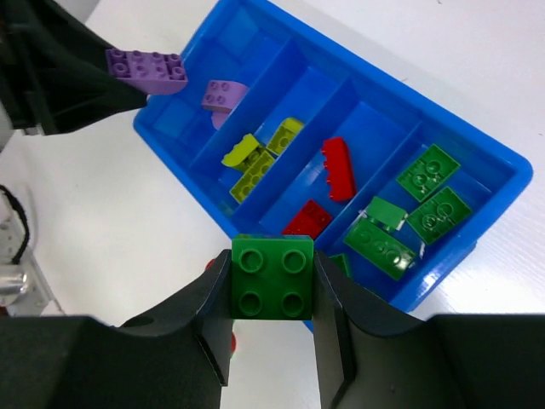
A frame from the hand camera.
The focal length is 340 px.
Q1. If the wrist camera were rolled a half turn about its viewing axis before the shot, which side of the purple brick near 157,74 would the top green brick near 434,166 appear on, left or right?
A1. left

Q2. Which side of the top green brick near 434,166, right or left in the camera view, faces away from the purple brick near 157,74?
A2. right

